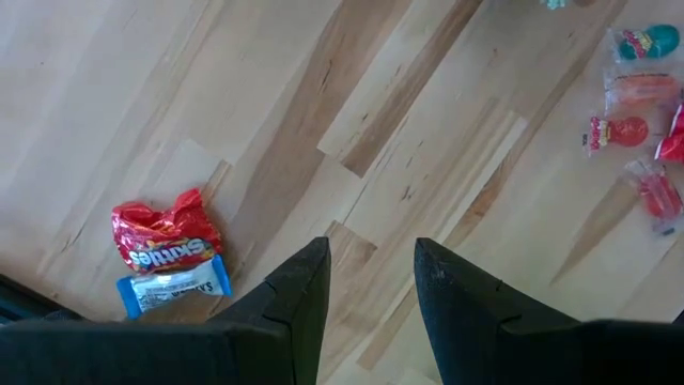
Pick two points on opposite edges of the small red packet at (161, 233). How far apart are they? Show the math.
Physical size ~ 7.3 cm
Endpoints: (117, 243), (210, 224)
Size in the image = sqrt((210 - 117)**2 + (243 - 224)**2) = 95 px
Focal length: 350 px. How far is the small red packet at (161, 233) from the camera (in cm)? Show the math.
Depth = focal length * physical size / size in the image = 350 * 7.3 / 95 = 26.9 cm
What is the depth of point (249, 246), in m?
0.28
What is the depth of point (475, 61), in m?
0.27
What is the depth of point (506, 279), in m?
0.30
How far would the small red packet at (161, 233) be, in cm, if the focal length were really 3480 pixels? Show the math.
Depth = focal length * physical size / size in the image = 3480 * 7.3 / 95 = 267.4 cm
